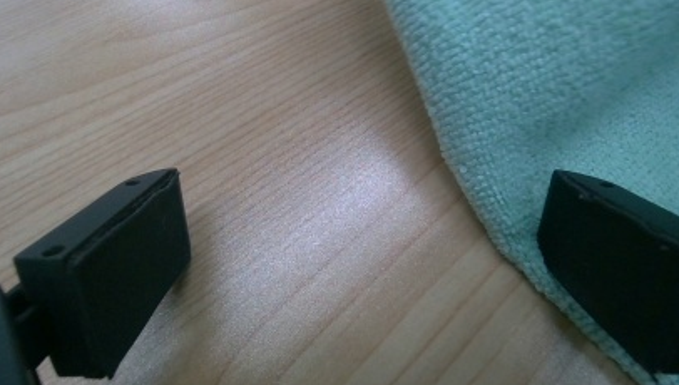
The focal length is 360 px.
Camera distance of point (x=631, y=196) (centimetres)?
Roughly 7.0 cm.
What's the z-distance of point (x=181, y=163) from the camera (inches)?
Roughly 4.1 in.
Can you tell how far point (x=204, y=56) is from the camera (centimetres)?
Roughly 12.1 cm.
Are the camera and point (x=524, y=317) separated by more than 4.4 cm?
Yep.
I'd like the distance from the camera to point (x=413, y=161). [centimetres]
Roughly 10.7 cm.
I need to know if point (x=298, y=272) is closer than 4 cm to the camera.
Nope.
